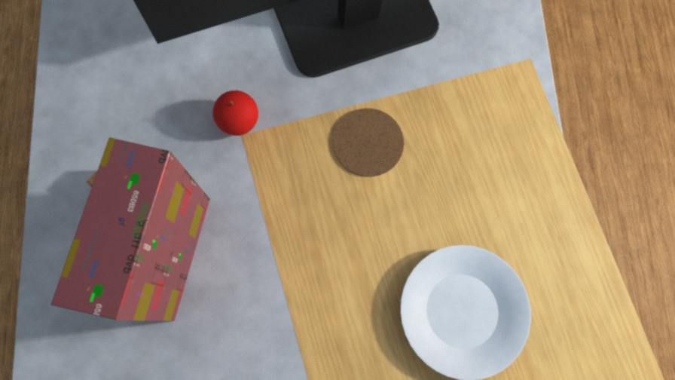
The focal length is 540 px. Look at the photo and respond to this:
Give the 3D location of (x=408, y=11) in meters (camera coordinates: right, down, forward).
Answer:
(0.104, -0.261, 0.790)

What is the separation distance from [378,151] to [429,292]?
0.655 ft

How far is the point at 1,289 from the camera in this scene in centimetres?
137.3

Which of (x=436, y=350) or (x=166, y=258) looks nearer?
(x=166, y=258)

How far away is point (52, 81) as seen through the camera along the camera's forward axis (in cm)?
75.0

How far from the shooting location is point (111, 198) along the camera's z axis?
505 mm

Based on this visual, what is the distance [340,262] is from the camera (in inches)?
27.86

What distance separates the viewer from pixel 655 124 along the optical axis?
156.2 cm

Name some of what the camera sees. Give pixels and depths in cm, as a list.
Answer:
- plate (465, 312): 69.5 cm
- coaster (368, 142): 74.5 cm
- box (134, 237): 49.8 cm

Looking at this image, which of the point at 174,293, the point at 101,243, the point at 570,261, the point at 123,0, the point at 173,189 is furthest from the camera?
the point at 123,0

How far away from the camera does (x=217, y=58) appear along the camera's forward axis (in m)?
0.769

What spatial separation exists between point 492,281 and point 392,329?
0.144 metres

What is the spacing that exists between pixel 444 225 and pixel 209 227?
0.313 meters

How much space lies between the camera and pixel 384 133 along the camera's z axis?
74.9 centimetres

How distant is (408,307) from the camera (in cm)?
68.1

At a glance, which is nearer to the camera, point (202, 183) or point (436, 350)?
point (436, 350)

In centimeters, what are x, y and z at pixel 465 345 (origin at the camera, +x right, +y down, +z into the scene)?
(16.2, 19.8, 68.5)

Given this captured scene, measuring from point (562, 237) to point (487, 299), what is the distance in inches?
5.37
